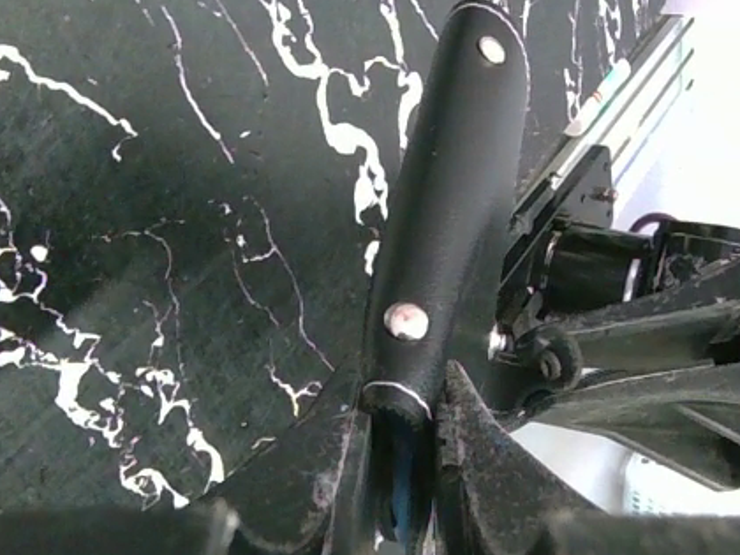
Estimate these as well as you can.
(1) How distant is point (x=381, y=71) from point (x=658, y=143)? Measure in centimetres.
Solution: about 38.7 centimeters
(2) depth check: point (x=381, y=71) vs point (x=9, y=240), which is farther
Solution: point (x=381, y=71)
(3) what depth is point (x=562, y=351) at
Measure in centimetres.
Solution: about 19.0 centimeters
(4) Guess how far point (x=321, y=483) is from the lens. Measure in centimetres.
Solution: about 8.3 centimeters
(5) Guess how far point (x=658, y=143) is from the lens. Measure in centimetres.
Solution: about 61.7 centimeters
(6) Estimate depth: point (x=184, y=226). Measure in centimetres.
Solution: about 24.5 centimeters
